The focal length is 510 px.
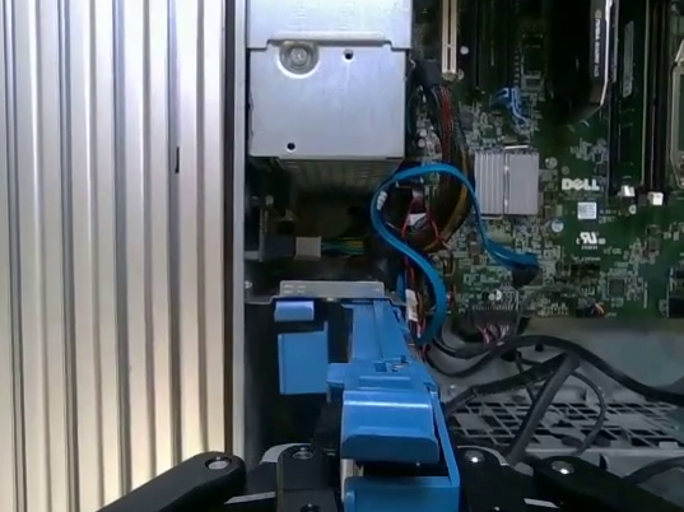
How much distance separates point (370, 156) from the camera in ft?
0.667

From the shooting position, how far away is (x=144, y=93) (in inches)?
14.32

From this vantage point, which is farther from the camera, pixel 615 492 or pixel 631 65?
pixel 631 65

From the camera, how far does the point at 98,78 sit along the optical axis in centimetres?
36.1

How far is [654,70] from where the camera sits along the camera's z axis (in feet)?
1.091

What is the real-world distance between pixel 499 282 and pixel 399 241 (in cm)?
13.2

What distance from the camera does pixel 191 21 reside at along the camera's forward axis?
366 mm

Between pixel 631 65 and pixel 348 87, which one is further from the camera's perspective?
pixel 631 65

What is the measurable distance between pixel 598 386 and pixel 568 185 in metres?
0.144

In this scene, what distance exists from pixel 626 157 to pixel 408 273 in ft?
0.561

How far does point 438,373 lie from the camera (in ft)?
1.179

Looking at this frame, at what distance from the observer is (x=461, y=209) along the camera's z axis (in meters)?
0.285

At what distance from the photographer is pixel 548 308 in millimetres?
351

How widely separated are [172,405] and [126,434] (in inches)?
1.58

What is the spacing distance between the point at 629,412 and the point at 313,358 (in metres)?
0.246

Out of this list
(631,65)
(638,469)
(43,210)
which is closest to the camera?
(638,469)

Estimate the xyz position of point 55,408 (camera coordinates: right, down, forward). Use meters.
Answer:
(-0.209, 0.111, 0.359)

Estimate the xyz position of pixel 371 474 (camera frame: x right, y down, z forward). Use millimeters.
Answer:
(6, 46, 106)

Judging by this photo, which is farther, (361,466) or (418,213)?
(418,213)

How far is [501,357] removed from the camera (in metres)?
0.353

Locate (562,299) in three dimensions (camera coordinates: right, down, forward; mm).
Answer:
(153, 31, 351)

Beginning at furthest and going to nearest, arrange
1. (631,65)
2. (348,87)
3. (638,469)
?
(631,65) → (638,469) → (348,87)

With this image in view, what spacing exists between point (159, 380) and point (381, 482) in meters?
0.301
